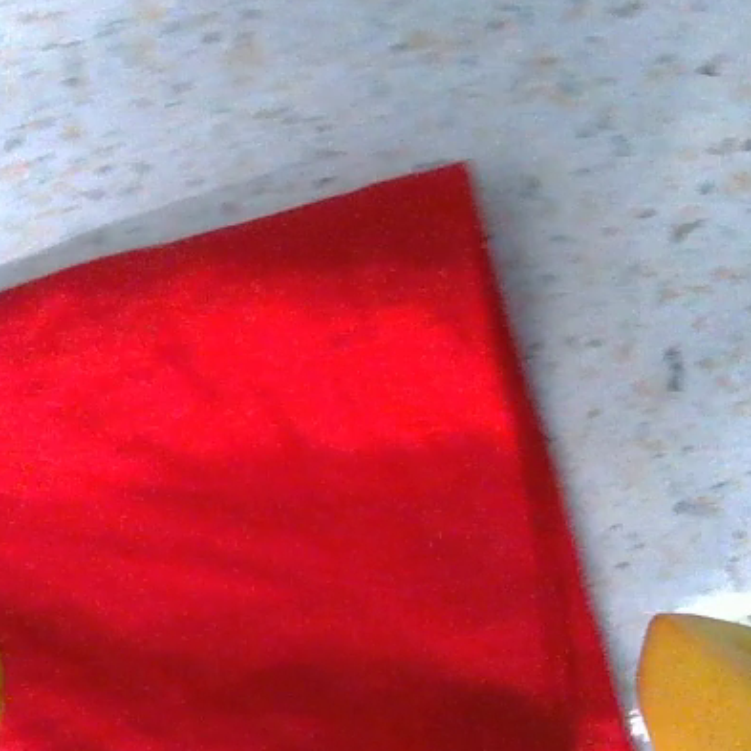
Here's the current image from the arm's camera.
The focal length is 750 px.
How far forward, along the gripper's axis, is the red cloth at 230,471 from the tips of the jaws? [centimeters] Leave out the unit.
6.0

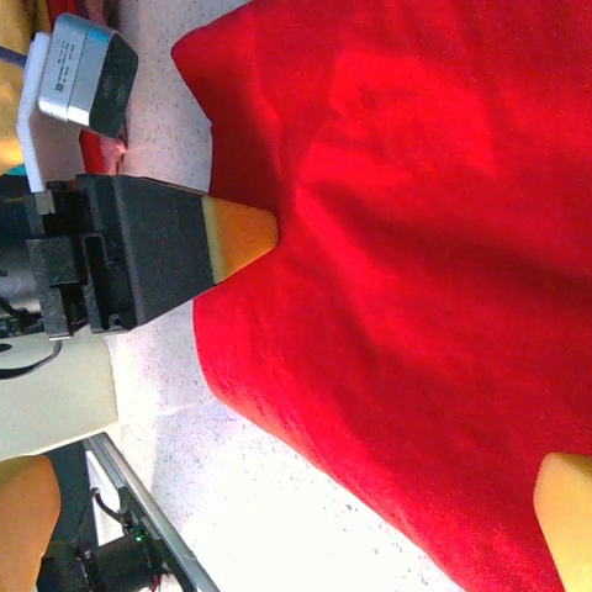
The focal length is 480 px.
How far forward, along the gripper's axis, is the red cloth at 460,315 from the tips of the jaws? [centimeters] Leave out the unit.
6.9

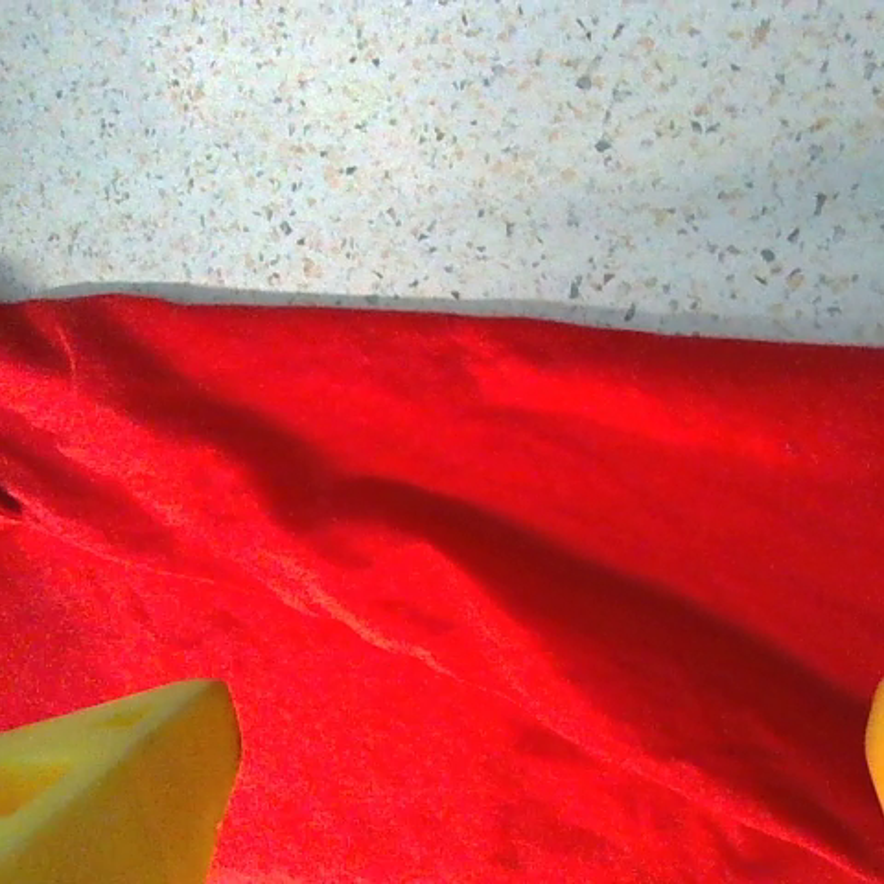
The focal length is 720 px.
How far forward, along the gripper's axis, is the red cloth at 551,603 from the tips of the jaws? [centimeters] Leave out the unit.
7.2

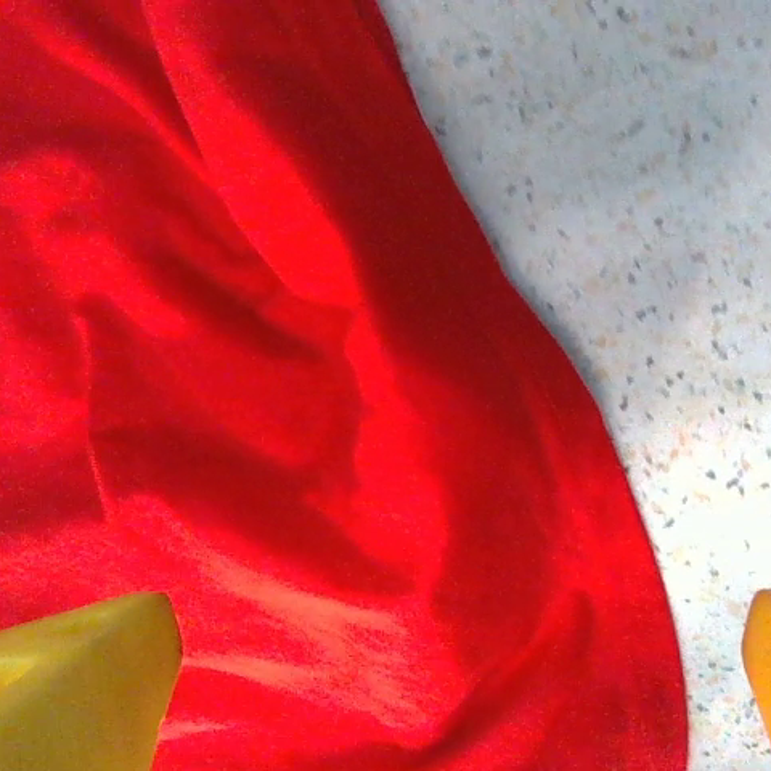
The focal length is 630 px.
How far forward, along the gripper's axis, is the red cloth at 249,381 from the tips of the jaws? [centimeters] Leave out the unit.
10.5

